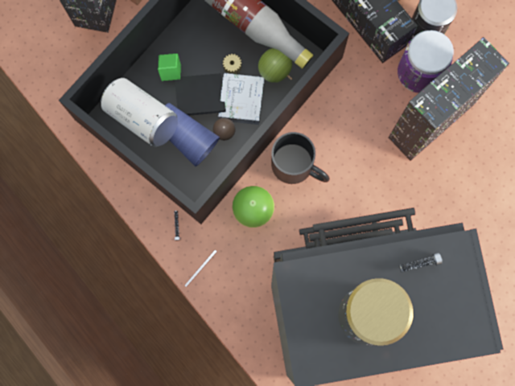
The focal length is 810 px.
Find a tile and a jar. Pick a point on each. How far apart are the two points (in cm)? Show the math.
Tile: pixel (199, 94), depth ≈ 144.1 cm
Jar: pixel (424, 59), depth ≈ 136.3 cm
Difference across the image ≈ 38.7 cm
Depth difference = 144.1 − 136.3 = 7.8 cm
Distance = √(difference across the image² + depth difference²) = √(38.7² + 7.8²) = 39.5 cm
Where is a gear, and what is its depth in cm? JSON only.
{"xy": [232, 64], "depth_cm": 147.7}
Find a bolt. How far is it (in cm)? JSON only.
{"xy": [422, 263], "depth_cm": 100.6}
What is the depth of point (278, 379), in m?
1.374
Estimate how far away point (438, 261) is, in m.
1.004
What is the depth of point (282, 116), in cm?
136.3
